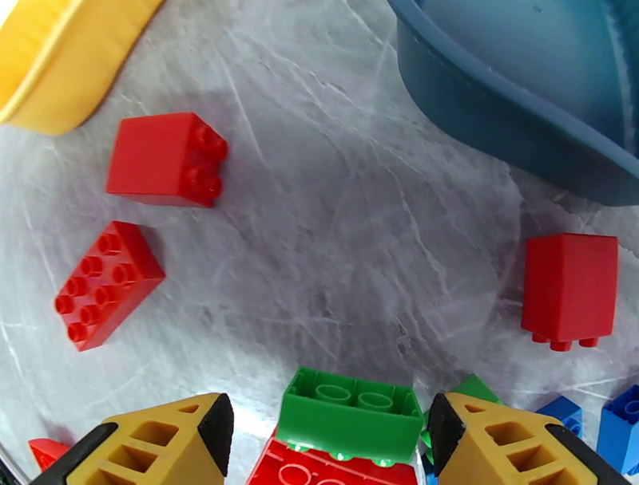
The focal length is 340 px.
| range to point <402, 473> | 108 mm |
| estimated depth of point <373, 80> | 134 mm |
| which farther point <556, 303> vs point <505, 403> | point <505, 403> |
